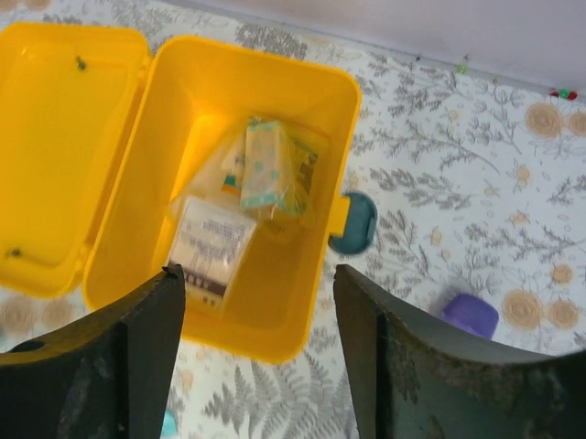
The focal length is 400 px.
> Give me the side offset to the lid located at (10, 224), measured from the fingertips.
left: 20.5 cm
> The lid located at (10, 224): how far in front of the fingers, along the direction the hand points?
12.5 cm
